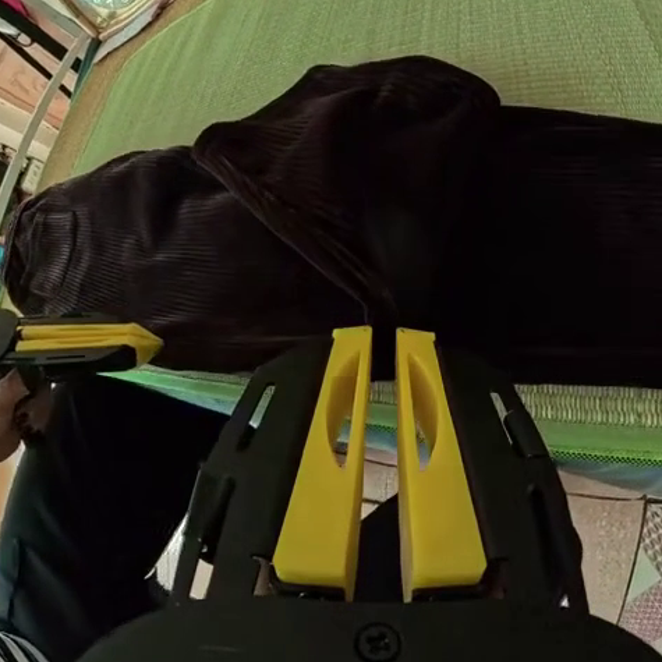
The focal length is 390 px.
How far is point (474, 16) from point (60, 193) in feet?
2.219

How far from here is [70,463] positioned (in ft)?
1.316

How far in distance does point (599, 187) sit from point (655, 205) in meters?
0.041

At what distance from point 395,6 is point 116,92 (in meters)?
0.672

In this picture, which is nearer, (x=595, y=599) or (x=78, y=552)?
(x=78, y=552)

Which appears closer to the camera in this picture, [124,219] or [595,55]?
[595,55]

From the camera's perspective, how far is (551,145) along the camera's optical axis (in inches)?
9.17

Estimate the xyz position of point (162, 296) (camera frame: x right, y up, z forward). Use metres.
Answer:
(-0.185, 0.039, 0.408)

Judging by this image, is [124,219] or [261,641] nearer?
[261,641]

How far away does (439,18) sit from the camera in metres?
0.325

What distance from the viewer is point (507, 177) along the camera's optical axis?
24.7 centimetres

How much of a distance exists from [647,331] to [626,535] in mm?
721

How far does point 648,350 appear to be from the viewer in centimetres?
18.6

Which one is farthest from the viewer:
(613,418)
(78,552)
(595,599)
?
(595,599)

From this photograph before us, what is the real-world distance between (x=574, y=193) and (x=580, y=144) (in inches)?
1.60

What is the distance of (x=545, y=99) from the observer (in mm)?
252

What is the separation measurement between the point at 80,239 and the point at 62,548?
43.3cm

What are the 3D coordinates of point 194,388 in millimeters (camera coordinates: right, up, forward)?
(-132, -53, 361)

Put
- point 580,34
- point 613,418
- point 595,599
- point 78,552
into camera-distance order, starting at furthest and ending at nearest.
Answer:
1. point 595,599
2. point 78,552
3. point 580,34
4. point 613,418

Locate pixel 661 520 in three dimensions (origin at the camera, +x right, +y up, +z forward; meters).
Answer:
(0.678, -0.396, 0.560)

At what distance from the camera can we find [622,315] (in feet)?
0.649

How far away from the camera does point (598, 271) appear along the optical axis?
0.209 m

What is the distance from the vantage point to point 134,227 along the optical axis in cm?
46.4
